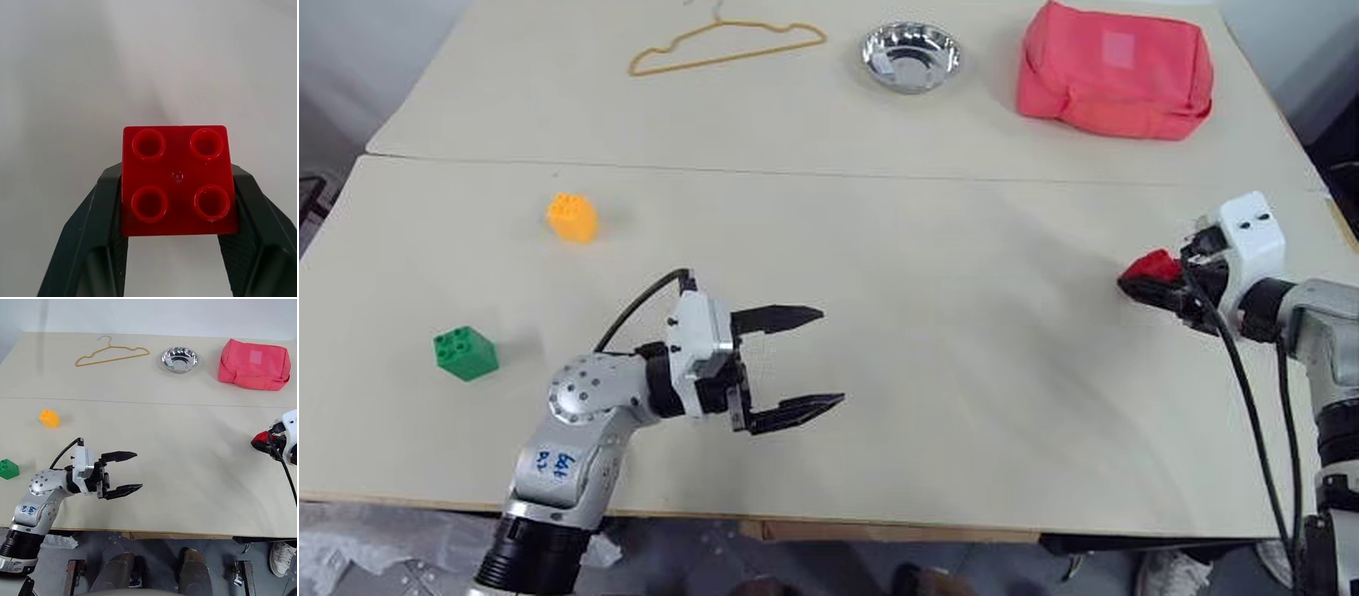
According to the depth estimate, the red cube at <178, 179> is 0.071 metres from the camera.
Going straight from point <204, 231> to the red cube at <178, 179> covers 0.016 metres.
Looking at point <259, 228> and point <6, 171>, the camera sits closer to point <259, 228>.
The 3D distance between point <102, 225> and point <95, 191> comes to 0.014 metres.
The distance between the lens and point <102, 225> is 0.061 metres.
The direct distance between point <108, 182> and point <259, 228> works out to 0.044 metres.
